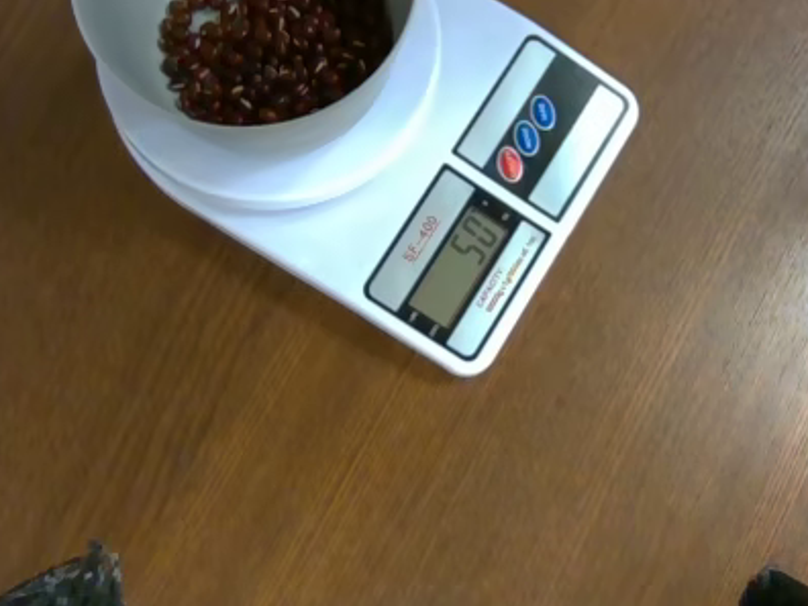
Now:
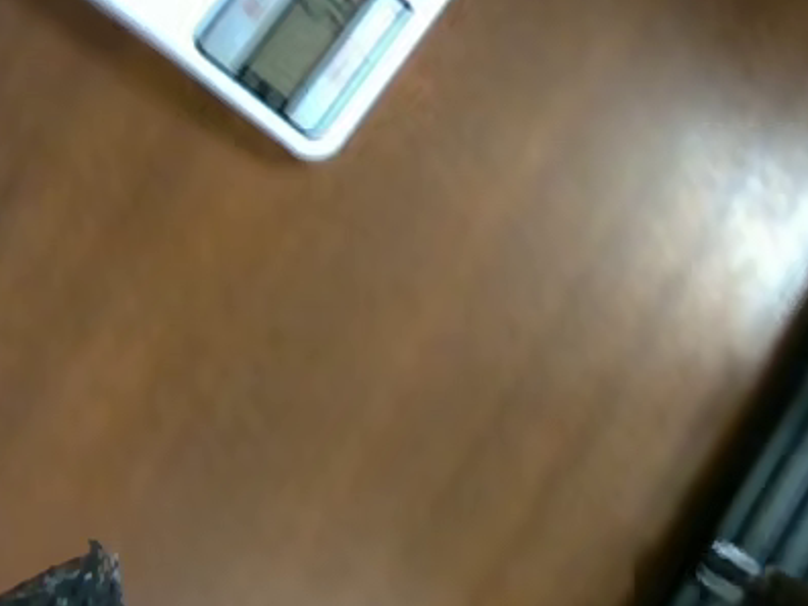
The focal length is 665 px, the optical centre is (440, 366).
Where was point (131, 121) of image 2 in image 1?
[307, 358]
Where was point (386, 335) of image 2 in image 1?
[548, 534]
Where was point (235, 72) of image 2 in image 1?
[396, 310]
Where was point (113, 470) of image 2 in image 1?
out of view
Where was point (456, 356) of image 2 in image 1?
[618, 549]
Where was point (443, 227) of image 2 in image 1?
[593, 424]
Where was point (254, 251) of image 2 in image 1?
[419, 464]
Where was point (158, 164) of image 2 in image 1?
[330, 393]
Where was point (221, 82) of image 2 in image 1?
[387, 321]
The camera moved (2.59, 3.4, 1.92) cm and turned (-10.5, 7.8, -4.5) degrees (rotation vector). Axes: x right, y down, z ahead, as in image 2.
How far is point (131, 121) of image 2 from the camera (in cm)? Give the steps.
Same point in image 1: (307, 358)
Lens distortion: small
With the camera's turn undone = (307, 358) rotated by (10.5, -7.8, 4.5) degrees = (212, 217)
Parallax in y = 217 - 121 = 96 px
Pixels from centre = 217 - 366 = -149 px
Depth = (focal length * move down - pixels from centre * move ahead) / parallax = (665 * 3.4 - (-149) * 1.92) / 96 = (2261 - (-286.08)) / 96 = 2547.08 / 96 = 26.5 cm
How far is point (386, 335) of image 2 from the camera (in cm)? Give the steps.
Same point in image 1: (548, 534)
Lens distortion: small
With the camera's turn undone = (548, 534) rotated by (10.5, -7.8, 4.5) degrees = (446, 412)
Parallax in y = 412 - 335 = 77 px
Pixels from centre = 412 - 366 = 46 px
Depth = (focal length * move down - pixels from centre * move ahead) / parallax = (665 * 3.4 - 46 * 1.92) / 77 = (2261 - 88.32) / 77 = 2172.68 / 77 = 28.2 cm
